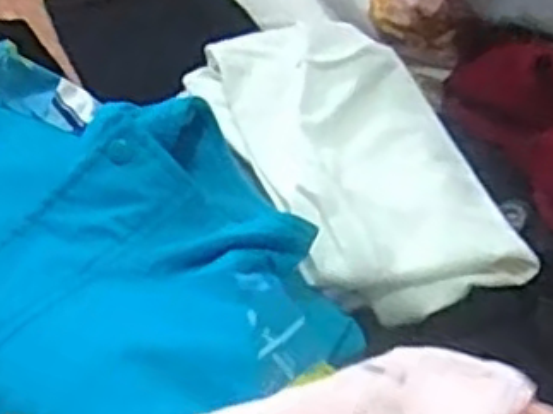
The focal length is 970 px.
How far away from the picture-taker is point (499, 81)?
0.79 meters

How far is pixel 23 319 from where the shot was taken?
0.53m

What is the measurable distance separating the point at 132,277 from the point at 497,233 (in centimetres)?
26.8

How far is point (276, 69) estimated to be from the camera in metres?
0.72

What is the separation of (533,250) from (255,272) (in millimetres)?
238

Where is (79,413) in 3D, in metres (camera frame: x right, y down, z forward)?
(-0.101, 0.106, 0.491)

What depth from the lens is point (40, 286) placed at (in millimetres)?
540

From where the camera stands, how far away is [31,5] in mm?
971

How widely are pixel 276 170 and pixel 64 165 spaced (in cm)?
15.0

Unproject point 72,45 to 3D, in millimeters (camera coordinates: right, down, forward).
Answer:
(-202, -162, 954)

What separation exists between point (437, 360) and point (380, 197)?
0.14m

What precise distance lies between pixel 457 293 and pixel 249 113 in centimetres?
18.9

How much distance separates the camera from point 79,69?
0.94m

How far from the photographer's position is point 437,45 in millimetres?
840

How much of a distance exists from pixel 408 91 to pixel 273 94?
0.11 metres

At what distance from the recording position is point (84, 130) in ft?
2.03

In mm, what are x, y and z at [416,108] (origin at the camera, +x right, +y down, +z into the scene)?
(97, -71, 741)

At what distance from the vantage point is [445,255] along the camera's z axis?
66.3 centimetres
